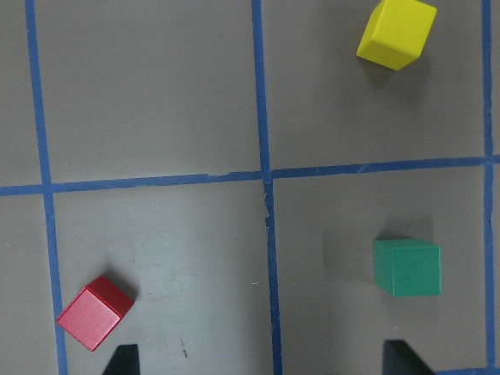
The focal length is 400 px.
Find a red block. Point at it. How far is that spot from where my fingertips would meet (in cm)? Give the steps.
Where the fingertips would meet: pixel (257, 351), depth ≈ 16.0 cm
Red block: pixel (101, 305), depth ≈ 39.5 cm
Forward = object depth - fingertip depth = 39.5 - 16.0 = 23.5 cm
Right of the fingertips ≈ -13.7 cm
Down from the fingertips ≈ 3.9 cm
Distance = √(forward² + right² + down²) = √(23.5² + (-13.7)² + 3.9²) = 27.5 cm
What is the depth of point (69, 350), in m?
0.451
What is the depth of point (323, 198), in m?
0.437
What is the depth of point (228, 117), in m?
0.432
